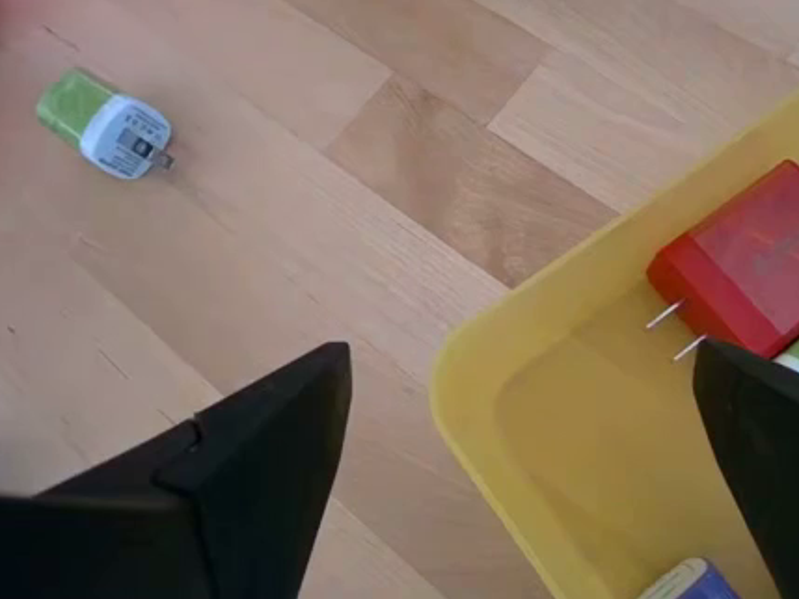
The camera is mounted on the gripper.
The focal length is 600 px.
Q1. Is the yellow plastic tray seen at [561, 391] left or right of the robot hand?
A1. right

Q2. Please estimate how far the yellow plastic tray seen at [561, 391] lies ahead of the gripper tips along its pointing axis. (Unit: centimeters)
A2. 8.2

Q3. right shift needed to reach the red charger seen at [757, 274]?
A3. yes

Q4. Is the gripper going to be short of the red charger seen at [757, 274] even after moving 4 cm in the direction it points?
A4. yes

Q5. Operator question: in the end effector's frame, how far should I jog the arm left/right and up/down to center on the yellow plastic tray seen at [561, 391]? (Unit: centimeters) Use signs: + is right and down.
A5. [1.8, 5.6]

